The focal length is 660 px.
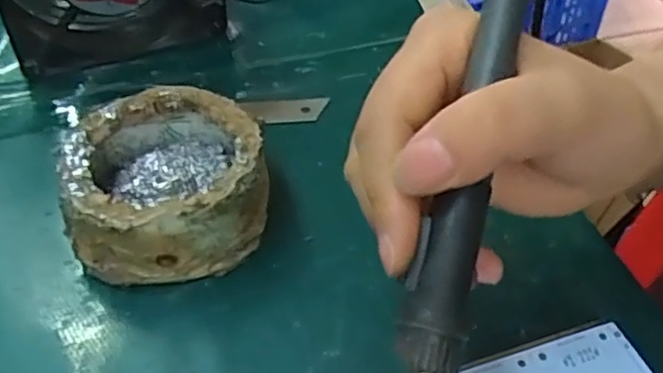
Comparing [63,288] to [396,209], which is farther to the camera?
[63,288]

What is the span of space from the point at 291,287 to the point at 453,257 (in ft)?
0.375

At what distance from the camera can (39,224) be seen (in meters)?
0.295

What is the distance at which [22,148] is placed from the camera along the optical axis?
1.084 feet

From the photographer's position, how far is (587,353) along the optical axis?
225 mm

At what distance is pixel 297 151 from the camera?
1.091 feet

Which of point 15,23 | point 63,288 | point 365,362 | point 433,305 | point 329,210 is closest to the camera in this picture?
point 433,305

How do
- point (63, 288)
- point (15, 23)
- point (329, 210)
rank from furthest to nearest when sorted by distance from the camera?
1. point (15, 23)
2. point (329, 210)
3. point (63, 288)

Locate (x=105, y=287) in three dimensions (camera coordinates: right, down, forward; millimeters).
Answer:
(-92, 41, 269)

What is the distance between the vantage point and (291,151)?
333 mm

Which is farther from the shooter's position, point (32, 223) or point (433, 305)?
point (32, 223)

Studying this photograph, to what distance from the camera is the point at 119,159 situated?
12.29 inches

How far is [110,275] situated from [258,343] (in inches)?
2.65

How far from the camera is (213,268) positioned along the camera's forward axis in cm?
27.4

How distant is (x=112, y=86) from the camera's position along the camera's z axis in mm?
366

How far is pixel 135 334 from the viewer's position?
255mm

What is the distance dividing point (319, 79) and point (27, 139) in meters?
0.156

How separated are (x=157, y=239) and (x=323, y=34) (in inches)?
7.86

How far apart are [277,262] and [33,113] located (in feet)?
0.550

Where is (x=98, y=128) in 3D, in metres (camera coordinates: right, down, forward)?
(-0.101, -0.025, 0.288)

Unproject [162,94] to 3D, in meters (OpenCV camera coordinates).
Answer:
(-0.077, -0.042, 0.301)

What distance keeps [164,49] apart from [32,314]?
7.28 inches

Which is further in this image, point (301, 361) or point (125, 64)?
point (125, 64)
